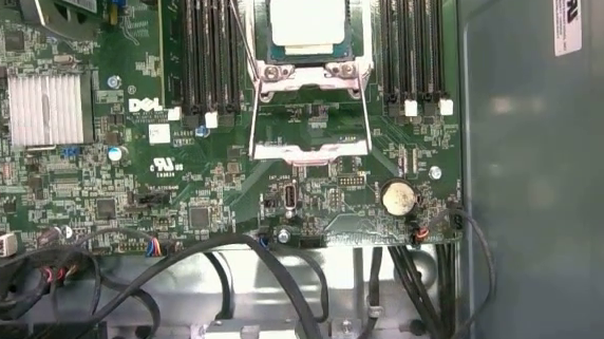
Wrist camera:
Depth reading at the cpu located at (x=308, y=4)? Looks like 24.9 cm.
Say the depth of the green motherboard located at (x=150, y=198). Somewhere near 25.7 cm.
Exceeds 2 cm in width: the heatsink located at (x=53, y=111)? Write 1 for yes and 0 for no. 1
